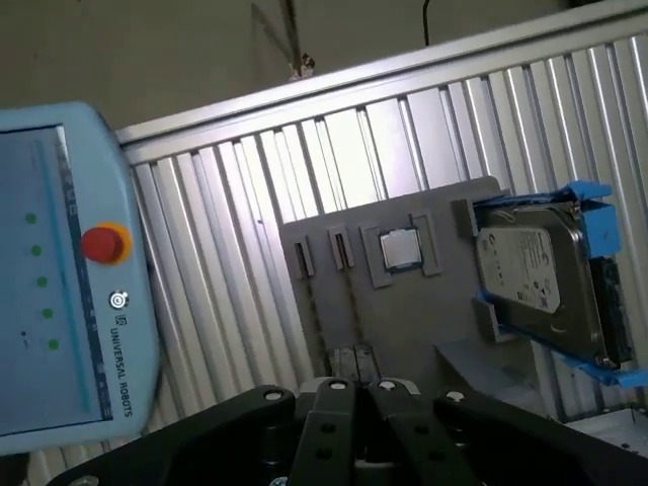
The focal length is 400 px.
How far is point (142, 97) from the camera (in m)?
1.146
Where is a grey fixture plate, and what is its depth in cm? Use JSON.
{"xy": [405, 314], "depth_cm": 37.2}
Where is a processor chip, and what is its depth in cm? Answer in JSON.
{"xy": [402, 249], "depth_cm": 35.7}
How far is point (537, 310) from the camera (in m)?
0.282
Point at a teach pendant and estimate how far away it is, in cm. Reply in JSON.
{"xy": [61, 272], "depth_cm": 34.4}
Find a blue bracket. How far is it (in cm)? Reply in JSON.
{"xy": [600, 230], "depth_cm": 21.7}
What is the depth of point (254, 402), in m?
0.105
